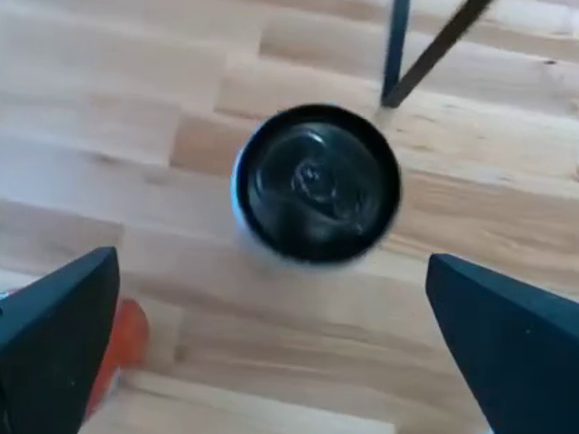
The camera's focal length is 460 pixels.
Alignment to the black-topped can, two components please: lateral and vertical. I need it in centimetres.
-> Right 0.8 centimeters, up 0.2 centimeters
